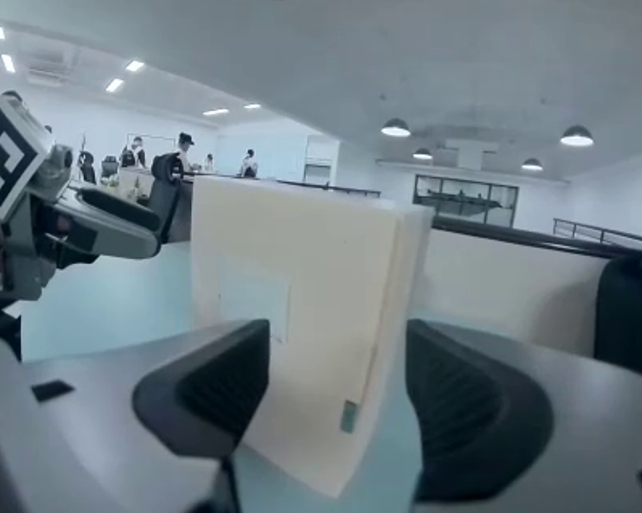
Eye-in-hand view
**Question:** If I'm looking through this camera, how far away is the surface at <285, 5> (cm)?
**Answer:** 208.1cm

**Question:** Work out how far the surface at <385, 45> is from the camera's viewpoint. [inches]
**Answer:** 106.0in

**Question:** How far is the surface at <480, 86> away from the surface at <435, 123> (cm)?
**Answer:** 200.9cm

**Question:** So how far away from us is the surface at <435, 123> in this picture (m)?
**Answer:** 5.103m

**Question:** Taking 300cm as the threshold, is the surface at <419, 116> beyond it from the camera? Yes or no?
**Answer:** Yes

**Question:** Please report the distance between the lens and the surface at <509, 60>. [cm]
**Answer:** 223.6cm

